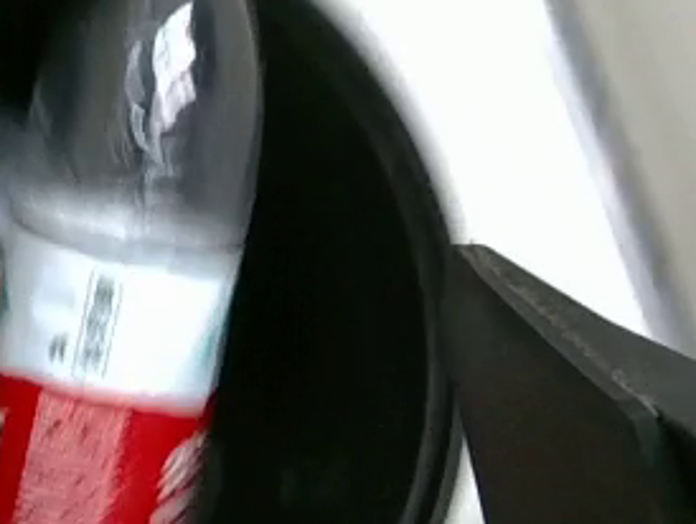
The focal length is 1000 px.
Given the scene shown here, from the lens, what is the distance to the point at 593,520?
10.2 cm

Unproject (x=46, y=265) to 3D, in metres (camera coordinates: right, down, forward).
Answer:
(-0.077, 0.001, 0.249)

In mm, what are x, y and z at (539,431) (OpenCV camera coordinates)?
(20, 18, 116)

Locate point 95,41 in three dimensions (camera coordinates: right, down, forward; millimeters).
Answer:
(-67, -58, 254)

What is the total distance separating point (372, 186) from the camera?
0.31 m

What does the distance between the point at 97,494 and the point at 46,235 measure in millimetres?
69

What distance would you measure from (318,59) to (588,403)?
0.683 ft

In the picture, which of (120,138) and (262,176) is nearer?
(120,138)

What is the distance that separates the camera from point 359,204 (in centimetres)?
31.2

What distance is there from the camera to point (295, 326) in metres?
0.34

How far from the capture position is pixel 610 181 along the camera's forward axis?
0.78m

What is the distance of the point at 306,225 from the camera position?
0.33 meters

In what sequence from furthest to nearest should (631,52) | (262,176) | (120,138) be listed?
(631,52), (262,176), (120,138)

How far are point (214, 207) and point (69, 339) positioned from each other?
0.05 metres

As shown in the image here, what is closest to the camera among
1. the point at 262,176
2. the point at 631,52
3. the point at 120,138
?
the point at 120,138

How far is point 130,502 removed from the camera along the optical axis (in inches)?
10.49

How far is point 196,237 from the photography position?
0.857ft

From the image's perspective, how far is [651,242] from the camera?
800mm

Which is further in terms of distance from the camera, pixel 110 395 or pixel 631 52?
pixel 631 52

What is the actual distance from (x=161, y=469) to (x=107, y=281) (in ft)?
0.18

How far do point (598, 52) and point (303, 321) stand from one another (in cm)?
57.4

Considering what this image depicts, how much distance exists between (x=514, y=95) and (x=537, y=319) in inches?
24.81
